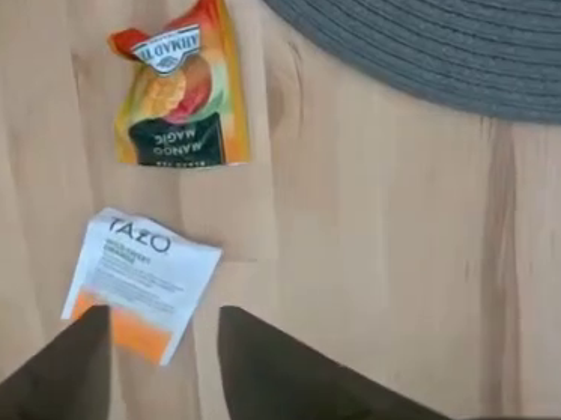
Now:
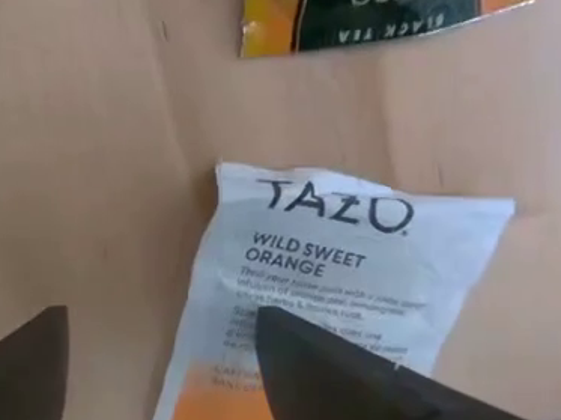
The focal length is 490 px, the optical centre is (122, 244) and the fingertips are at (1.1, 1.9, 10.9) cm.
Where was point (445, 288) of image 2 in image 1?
[191, 283]
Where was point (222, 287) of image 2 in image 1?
[94, 259]
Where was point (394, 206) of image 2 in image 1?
[162, 241]
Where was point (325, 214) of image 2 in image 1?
[133, 237]
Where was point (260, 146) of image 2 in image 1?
[123, 202]
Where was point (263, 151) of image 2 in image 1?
[125, 205]
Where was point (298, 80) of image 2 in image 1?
[141, 177]
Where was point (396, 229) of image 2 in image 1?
[162, 251]
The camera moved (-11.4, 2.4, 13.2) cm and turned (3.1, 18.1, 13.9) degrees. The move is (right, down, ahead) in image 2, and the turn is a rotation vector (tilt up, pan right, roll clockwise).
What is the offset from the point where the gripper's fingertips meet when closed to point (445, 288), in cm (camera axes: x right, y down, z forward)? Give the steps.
In image 1: (191, 283)
Lens distortion: small
Corrected for the turn = (191, 283) rotated by (-3.1, -18.1, -13.9) degrees = (47, 311)
Parallax in x = 47 − 445 = -398 px
Pixels from centre = 47 − 122 = -75 px
Depth = (focal length × move right − pixels from centre × move ahead) / parallax = (490 × (-11.4) − (-75) × 13.2) / (-398) = (-5586 − (-990)) / (-398) = -4596 / (-398) = 11.5 cm
Right of the camera ≈ 7.7 cm
Down from the camera ≈ 1.1 cm
Offset = (right, down, depth) − fingertips = (7.7, 1.1, 11.5) − (1.1, 1.9, 10.9) = (6.6, -0.8, 0.6) cm
Between the fingers? no
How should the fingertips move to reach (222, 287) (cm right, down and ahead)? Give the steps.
In image 1: (94, 259)
Lens distortion: small
Corrected for the turn = (94, 259) rotated by (-3.1, -18.1, -13.9) degrees = (-60, 314)
Parallax in x = -60 − 222 = -282 px
Pixels from centre = -60 − 122 = -182 px
Depth = (focal length × move right − pixels from centre × move ahead) / parallax = (490 × (-11.4) − (-182) × 13.2) / (-282) = (-5586 − (-2402.4)) / (-282) = -3183.6 / (-282) = 11.3 cm
Right of the camera = (x − centre x) × depth / focal length = (222 − 122) × 11.3 / 490 = 2.3 cm
Down from the camera = (y − centre y) × depth / focal length = (287 − 244) × 11.3 / 490 = 1.0 cm
Offset = (right, down, depth) − fingertips = (2.3, 1.0, 11.3) − (1.1, 1.9, 10.9) = (1.2, -0.9, 0.4) cm
Between the fingers? maybe
